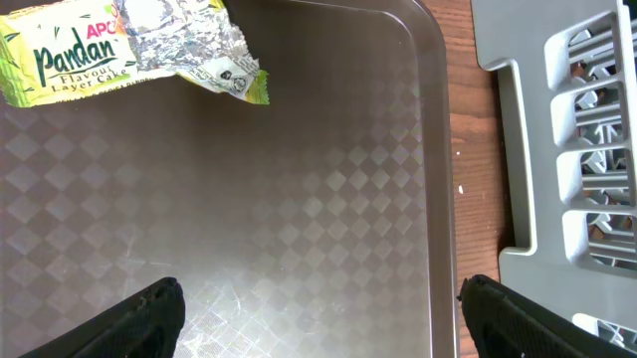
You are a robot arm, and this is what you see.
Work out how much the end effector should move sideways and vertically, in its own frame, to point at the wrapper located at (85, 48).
The in-plane displacement from the gripper axis to the wrapper located at (85, 48) amounts to 13.5cm to the left and 5.9cm up.
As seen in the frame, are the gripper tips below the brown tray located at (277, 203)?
Yes.
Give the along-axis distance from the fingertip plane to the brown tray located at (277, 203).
12.0cm in the pointing direction.
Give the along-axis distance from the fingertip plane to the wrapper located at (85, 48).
12.7cm in the pointing direction.
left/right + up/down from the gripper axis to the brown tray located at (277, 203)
Move the gripper 2.9cm to the left and 4.0cm down.
